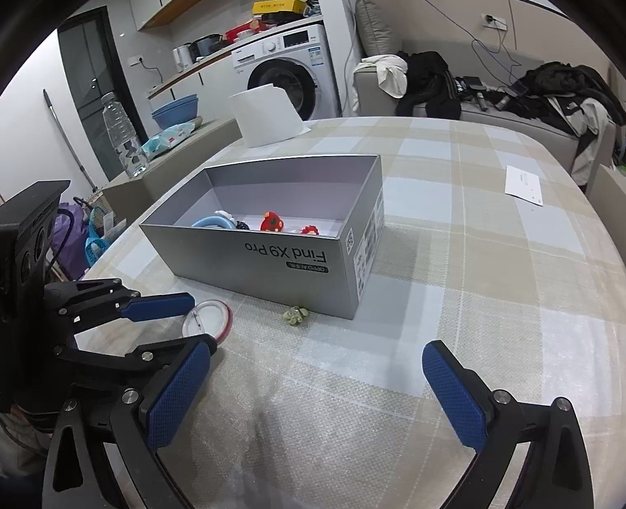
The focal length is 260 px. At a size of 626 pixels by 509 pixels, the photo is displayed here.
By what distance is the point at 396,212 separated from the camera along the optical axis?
0.223m

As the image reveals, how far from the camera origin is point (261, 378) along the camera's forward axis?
0.135 meters

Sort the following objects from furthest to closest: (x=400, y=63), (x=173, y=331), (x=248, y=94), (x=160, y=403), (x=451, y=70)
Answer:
(x=451, y=70)
(x=400, y=63)
(x=248, y=94)
(x=173, y=331)
(x=160, y=403)

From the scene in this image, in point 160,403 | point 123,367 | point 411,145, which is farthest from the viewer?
point 411,145

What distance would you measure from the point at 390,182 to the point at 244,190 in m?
0.155

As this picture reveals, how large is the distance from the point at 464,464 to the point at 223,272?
19.0 centimetres

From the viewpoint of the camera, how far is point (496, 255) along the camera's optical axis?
16.1 centimetres

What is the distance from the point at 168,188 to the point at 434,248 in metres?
0.522

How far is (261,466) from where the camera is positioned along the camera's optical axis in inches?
3.74

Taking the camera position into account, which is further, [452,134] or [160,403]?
[452,134]

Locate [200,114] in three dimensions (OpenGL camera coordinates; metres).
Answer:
(-0.894, 1.118, -1.669)

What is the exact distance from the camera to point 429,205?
222 millimetres

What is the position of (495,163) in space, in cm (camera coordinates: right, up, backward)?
(24.6, 12.7, -26.6)

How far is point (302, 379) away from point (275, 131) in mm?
456

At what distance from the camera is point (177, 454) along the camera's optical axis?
10.0 centimetres

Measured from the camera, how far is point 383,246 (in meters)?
0.194

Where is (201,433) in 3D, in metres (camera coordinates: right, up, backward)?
(-0.067, -0.103, -0.112)

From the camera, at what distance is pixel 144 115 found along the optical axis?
1.729 metres

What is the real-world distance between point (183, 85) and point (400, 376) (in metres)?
2.274

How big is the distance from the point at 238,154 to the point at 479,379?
51.7cm

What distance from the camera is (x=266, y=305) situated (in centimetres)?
17.5

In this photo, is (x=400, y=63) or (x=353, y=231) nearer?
(x=353, y=231)

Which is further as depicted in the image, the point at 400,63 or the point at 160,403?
the point at 400,63
